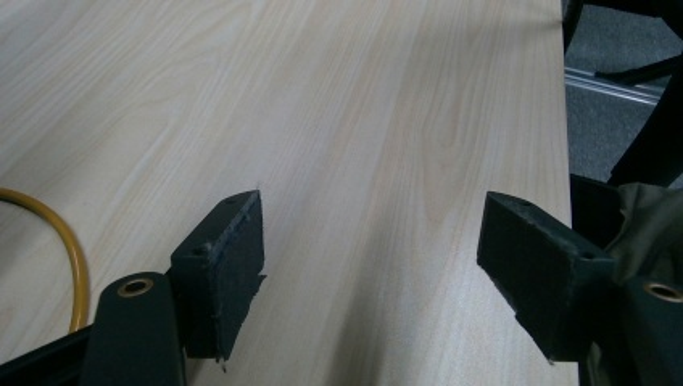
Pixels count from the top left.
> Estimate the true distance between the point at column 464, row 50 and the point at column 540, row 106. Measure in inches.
2.6 in
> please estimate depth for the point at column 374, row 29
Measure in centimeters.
25.9 cm
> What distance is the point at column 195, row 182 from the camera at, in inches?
7.3 in
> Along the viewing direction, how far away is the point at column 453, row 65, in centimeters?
24.2 cm
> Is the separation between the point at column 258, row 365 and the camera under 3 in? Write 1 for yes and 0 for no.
0
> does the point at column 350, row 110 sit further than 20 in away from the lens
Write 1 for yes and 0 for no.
0
